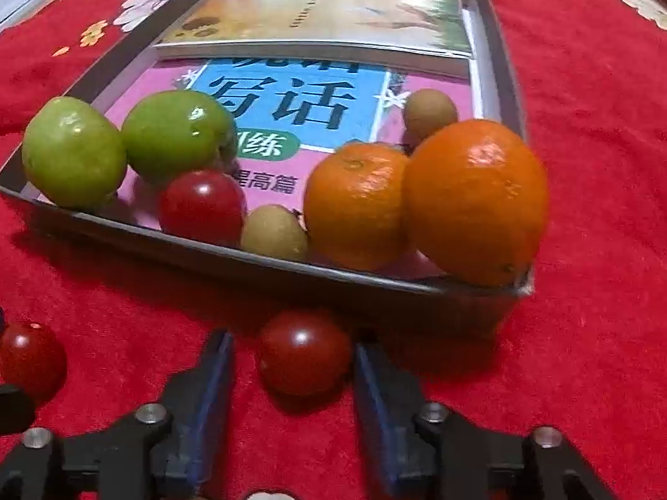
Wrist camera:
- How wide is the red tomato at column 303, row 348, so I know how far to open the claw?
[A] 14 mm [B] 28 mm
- B
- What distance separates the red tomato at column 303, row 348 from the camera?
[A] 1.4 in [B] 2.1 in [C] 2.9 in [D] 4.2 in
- D
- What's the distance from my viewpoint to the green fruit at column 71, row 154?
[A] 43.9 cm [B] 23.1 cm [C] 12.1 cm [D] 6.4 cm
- C
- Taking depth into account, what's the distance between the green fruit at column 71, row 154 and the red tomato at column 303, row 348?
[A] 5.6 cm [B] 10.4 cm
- B
